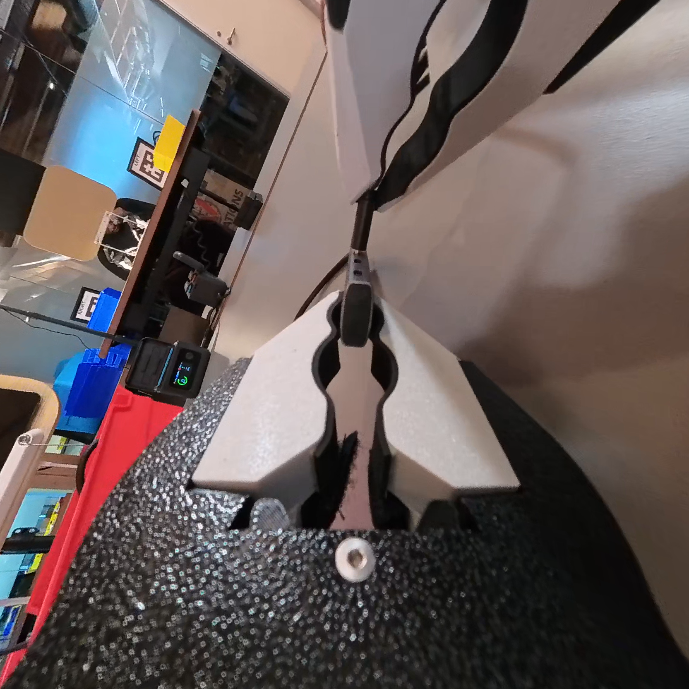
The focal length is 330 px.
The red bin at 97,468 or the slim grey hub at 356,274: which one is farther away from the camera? red bin
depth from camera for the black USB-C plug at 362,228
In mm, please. 133
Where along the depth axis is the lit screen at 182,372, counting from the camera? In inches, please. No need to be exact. 19
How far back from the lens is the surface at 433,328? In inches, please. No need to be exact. 6
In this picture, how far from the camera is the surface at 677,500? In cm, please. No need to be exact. 8
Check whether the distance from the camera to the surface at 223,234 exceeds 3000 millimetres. No.
